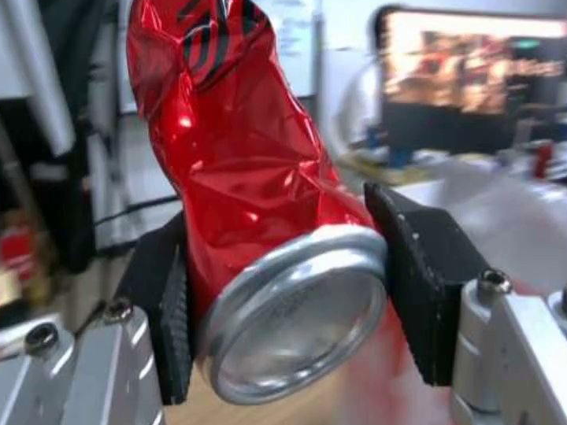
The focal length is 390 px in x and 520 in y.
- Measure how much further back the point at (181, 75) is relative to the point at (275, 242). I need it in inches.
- 1.0 inches
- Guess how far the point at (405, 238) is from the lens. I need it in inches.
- 3.9 inches
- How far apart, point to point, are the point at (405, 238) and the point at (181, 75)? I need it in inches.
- 3.0 inches
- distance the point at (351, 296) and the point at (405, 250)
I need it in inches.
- 0.6 inches
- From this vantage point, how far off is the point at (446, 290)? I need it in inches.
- 3.3 inches
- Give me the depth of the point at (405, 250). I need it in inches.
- 3.9 inches
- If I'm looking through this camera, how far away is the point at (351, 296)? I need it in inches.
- 3.9 inches
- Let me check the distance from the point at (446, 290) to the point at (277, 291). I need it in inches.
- 1.4 inches
